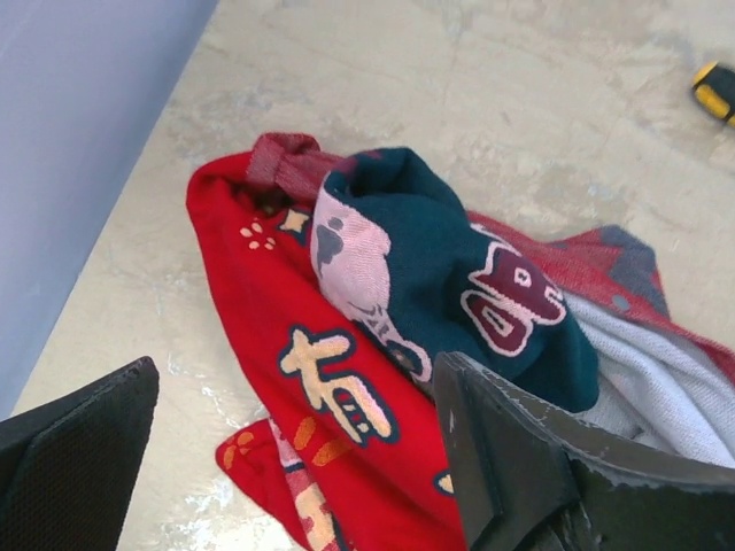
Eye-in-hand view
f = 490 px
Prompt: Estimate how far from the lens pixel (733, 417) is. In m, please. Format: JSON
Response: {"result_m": 0.286}

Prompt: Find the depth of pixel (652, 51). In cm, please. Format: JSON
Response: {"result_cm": 42.1}

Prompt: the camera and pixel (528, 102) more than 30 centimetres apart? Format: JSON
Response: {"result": true}

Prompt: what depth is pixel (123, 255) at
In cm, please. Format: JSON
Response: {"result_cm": 39.1}

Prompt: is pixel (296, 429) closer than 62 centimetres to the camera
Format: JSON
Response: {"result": true}

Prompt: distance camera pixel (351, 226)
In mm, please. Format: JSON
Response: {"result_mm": 254}

